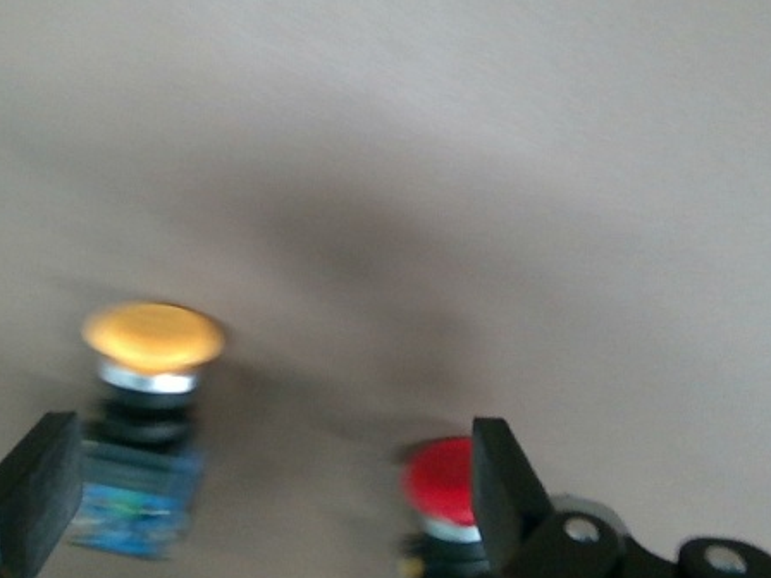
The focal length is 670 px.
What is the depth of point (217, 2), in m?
0.22
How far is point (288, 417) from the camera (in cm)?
24.2
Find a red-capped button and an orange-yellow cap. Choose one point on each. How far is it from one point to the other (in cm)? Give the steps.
Red-capped button: at (437, 472), depth ≈ 22.5 cm
Orange-yellow cap: at (155, 339), depth ≈ 21.4 cm
Gap across the image ≈ 10.4 cm
Depth gap = 22.5 - 21.4 = 1.1 cm
Distance = √(gap across the image² + depth gap²) = √(10.4² + 1.1²) = 10.5 cm
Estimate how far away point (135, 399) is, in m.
0.21
